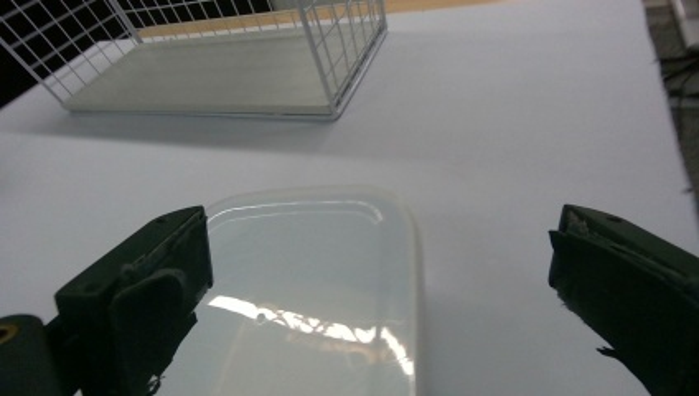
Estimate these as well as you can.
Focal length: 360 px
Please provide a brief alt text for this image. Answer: Robot gripper above a translucent plastic object
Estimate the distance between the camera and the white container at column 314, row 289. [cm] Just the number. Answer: 21.0
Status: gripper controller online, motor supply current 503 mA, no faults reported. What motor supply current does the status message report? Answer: The reported motor supply current is 503 mA.
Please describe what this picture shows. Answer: The picture shows two dark gripper fingers on either side of a pale, translucent object with rounded corners on a white surface, with a wire basket behind it.
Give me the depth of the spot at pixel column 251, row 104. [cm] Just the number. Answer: 33.7
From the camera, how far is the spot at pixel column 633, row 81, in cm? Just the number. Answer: 25.9
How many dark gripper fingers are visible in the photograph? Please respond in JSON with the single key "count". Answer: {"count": 2}
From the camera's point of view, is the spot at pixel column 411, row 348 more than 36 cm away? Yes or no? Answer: No
